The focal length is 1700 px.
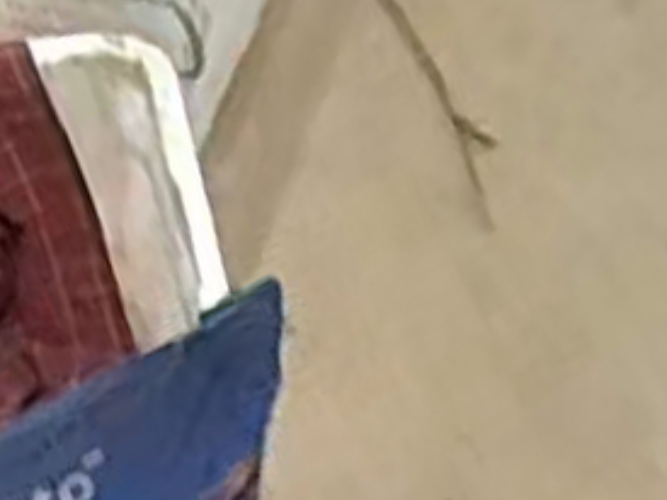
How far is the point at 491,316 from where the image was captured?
161.8cm

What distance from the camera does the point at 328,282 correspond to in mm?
1636

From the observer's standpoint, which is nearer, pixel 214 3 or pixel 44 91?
pixel 44 91

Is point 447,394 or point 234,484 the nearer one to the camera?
point 234,484

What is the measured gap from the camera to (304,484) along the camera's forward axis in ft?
4.91

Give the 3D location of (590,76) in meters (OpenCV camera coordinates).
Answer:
(0.263, -0.178, 1.795)

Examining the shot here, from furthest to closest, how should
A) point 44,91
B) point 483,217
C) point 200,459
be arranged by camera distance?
point 483,217
point 44,91
point 200,459

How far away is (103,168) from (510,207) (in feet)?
1.51

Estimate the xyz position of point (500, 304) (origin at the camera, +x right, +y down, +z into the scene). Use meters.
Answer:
(0.157, 0.052, 1.626)

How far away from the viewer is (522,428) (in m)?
1.54

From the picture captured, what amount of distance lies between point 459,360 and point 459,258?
0.12 m

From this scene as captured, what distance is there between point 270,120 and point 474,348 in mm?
342

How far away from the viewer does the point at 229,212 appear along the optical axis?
1685 millimetres

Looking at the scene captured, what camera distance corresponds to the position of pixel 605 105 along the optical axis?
176.8cm

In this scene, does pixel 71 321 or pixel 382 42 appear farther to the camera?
pixel 382 42

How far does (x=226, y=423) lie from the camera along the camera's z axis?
2.970 ft

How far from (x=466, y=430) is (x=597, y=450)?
115 millimetres

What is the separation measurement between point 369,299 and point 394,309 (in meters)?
0.03

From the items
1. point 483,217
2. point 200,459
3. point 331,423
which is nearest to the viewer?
point 200,459

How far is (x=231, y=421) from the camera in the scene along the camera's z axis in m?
0.91

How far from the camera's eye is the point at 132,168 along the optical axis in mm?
1415

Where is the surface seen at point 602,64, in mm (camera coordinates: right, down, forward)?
(276, -191, 1799)

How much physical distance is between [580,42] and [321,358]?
1.570ft
